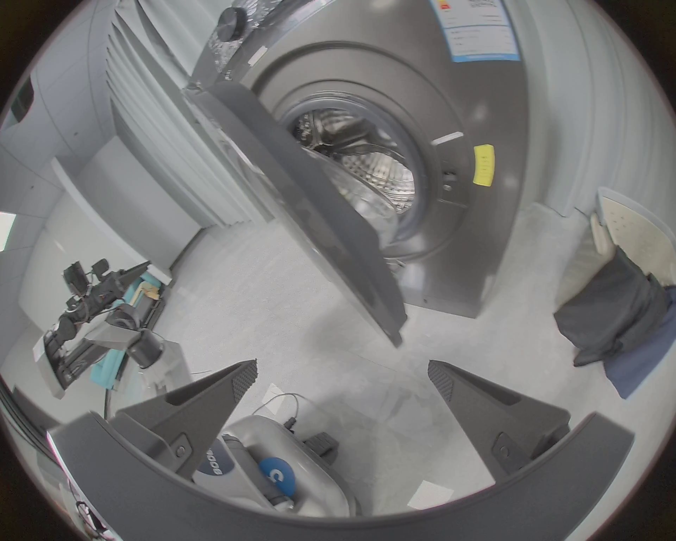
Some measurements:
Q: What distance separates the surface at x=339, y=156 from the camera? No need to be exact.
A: ~2 feet
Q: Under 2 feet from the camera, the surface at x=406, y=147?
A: yes
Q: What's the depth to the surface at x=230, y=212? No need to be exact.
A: ~6 feet
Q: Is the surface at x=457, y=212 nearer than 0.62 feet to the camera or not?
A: no
